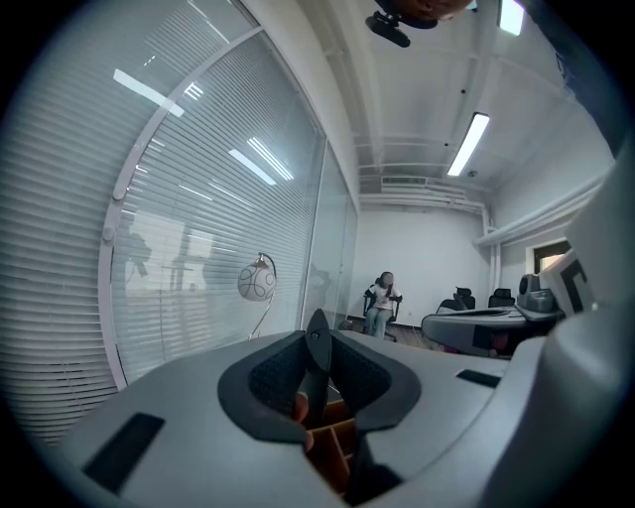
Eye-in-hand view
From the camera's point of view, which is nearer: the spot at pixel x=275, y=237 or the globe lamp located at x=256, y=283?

The globe lamp located at x=256, y=283.

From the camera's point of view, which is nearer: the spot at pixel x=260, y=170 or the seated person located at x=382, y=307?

The spot at pixel x=260, y=170.

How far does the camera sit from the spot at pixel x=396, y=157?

Around 246.3 centimeters.

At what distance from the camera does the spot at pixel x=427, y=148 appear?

Around 202.3 centimeters.

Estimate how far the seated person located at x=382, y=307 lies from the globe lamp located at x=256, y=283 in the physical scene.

Around 234.2 centimeters.

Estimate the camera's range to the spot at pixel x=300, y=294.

Around 109.3 centimeters.

